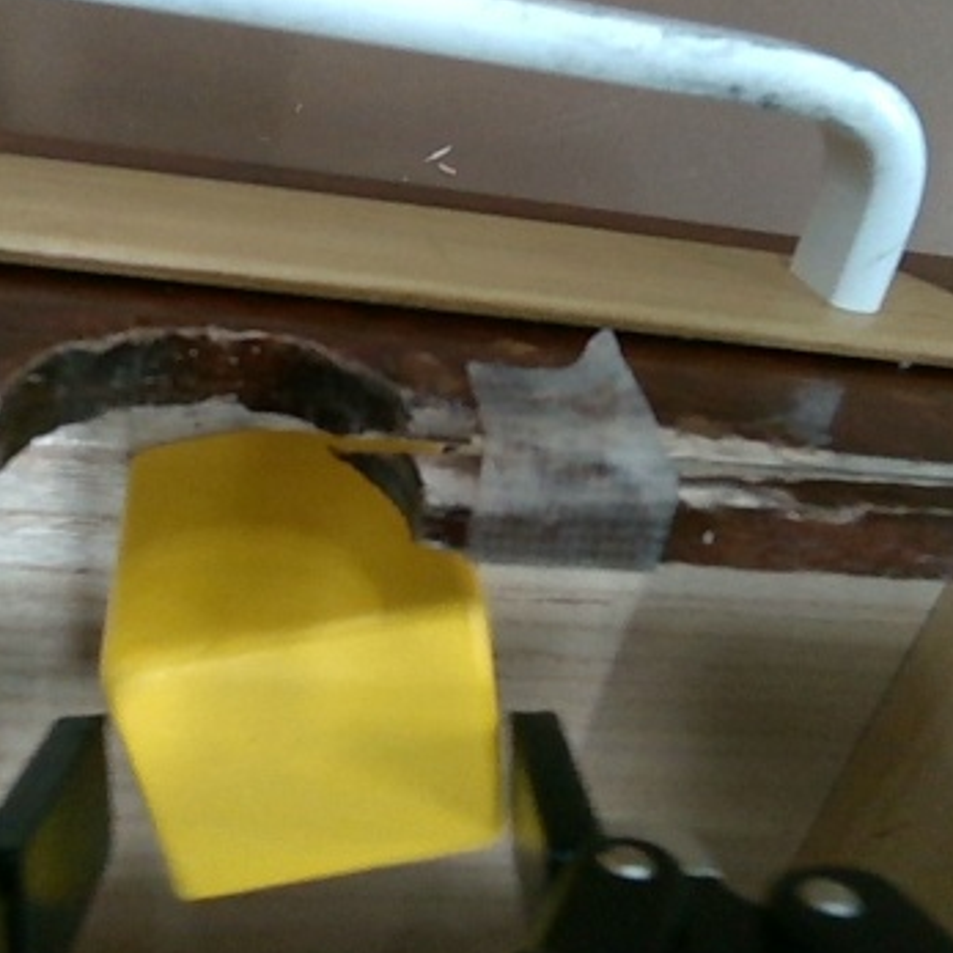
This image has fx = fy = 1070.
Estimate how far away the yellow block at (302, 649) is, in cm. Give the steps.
Actual size ≈ 4.7 cm
Opposite edges: (106, 686), (486, 616)
Size in pixels = sqrt((486 - 106)^2 + (686 - 616)^2) = 386 px
Depth = focal length * actual size / size in pixels = 1070 * 4.7 / 386 = 13.0 cm
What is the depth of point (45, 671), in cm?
19.5
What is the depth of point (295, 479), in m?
0.15
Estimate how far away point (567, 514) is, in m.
0.10
